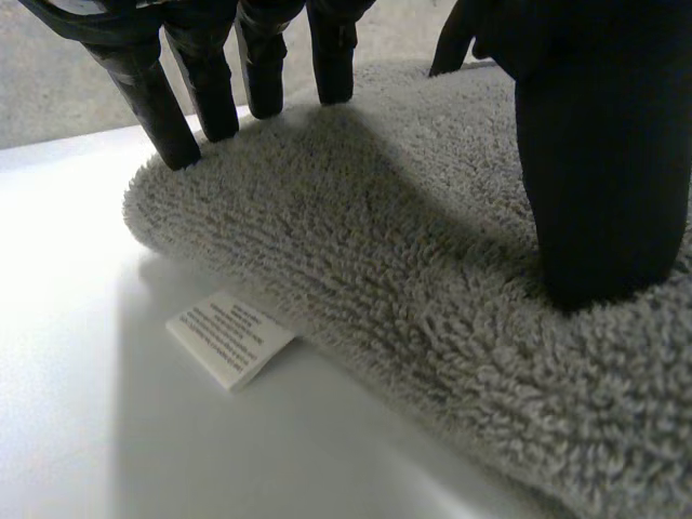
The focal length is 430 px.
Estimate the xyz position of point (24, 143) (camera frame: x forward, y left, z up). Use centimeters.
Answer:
(50.7, 38.9, 14.5)

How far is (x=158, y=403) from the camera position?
0.189 metres

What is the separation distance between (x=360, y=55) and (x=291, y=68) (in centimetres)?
11.5

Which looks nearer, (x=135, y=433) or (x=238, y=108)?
(x=135, y=433)

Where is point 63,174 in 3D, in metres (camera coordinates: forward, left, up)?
(0.406, 0.274, 0.086)

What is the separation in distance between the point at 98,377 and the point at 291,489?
0.111 m

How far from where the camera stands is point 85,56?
0.501m

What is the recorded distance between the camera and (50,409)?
188mm

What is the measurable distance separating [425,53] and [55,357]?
0.688m

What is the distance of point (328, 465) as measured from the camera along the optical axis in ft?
0.545

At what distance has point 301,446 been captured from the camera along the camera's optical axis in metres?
0.172

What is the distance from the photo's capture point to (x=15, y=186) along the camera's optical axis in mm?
386

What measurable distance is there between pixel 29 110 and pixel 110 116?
8.4 cm

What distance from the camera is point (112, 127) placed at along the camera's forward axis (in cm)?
54.0

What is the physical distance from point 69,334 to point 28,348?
19 mm

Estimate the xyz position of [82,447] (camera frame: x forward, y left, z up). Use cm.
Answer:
(17.3, 10.9, -7.6)

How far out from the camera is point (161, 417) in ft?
0.601

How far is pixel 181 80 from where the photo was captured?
21.91 inches

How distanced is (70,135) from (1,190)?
0.573ft
